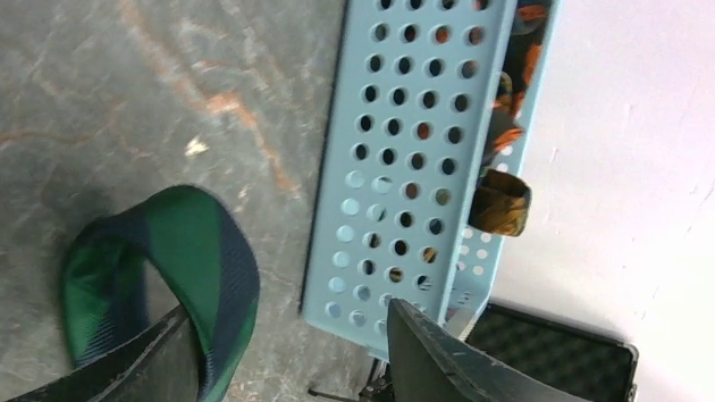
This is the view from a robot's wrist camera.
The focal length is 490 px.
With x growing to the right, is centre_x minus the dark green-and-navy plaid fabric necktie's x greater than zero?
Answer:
yes
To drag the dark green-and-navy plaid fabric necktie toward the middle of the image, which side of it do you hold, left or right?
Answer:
right
